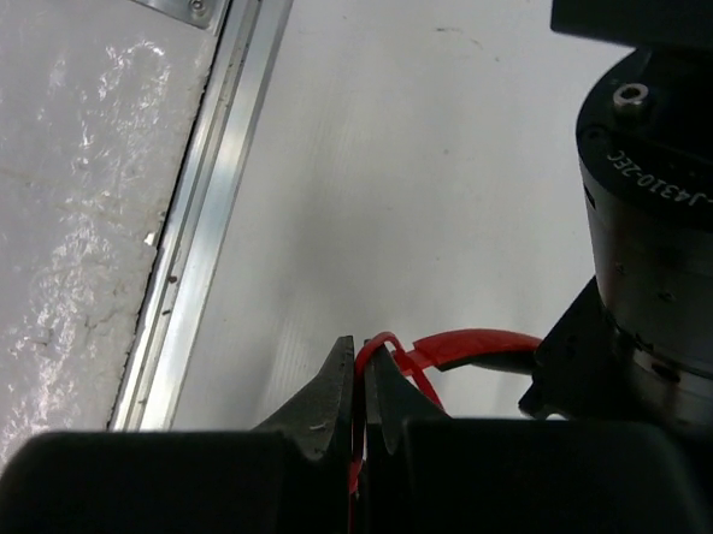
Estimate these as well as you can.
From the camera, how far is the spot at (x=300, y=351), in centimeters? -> 35 cm.
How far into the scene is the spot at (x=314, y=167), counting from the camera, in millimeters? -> 342 mm.
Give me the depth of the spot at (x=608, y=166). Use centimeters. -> 8 cm.
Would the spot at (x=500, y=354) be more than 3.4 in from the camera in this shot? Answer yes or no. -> Yes.
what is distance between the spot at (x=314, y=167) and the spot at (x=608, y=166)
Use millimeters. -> 274 mm.
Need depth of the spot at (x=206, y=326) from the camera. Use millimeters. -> 325 mm.
